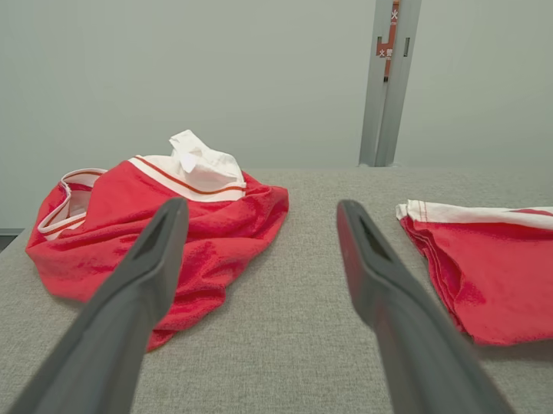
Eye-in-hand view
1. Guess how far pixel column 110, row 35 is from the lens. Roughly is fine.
68 cm.
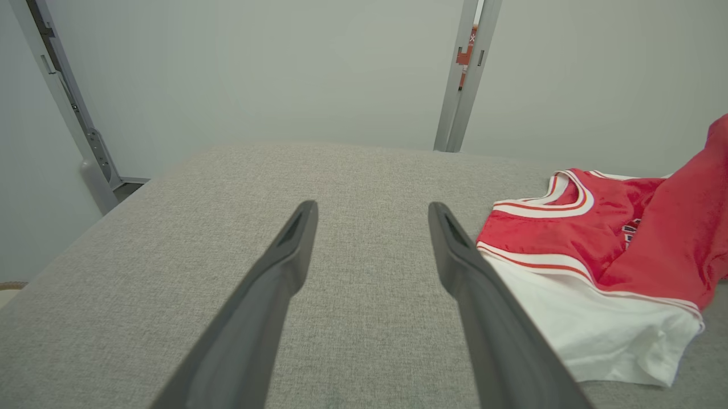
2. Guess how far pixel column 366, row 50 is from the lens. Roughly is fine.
64 cm.
